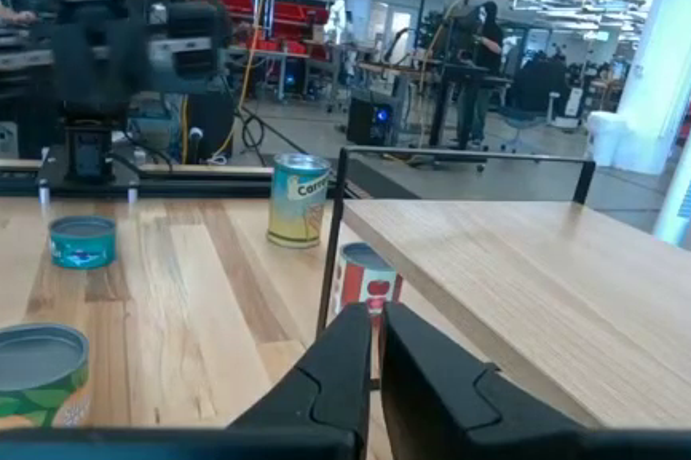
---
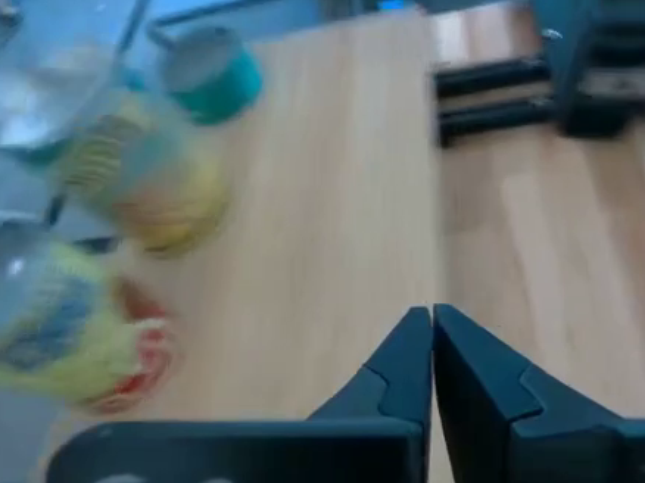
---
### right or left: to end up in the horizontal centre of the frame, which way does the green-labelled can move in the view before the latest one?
right

